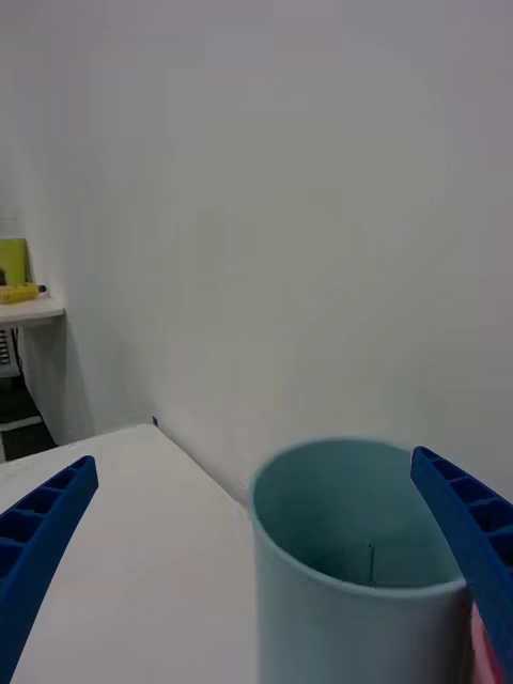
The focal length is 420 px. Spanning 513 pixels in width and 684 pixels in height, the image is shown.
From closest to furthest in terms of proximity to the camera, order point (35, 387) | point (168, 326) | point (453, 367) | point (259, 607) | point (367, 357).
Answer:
point (259, 607)
point (453, 367)
point (367, 357)
point (168, 326)
point (35, 387)

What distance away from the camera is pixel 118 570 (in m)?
0.512

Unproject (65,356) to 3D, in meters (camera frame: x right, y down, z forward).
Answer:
(-0.716, 0.043, 1.609)

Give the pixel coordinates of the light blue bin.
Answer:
[353,578]

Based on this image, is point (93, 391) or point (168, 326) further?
point (93, 391)

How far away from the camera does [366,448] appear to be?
14.54 inches

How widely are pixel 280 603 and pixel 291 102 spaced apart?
442 millimetres

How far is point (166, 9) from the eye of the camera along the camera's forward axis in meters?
0.590

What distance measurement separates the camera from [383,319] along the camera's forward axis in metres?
0.380

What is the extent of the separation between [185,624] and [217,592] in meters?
0.050

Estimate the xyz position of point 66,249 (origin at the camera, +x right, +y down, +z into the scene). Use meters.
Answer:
(-0.577, -0.298, 1.302)

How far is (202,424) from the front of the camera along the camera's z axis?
727mm

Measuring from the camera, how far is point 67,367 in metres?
1.624

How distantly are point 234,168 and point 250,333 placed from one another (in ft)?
0.690

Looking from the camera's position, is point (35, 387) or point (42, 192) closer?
point (42, 192)

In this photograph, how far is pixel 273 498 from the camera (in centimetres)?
34.3

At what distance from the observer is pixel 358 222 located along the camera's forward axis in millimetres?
382

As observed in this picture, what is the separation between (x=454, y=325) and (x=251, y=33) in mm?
385
